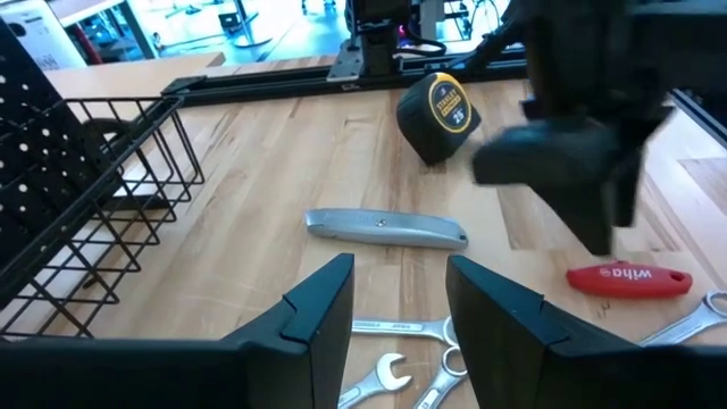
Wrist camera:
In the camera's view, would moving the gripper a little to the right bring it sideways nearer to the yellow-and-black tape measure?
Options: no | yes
yes
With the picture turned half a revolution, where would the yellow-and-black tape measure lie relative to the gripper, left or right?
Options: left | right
left
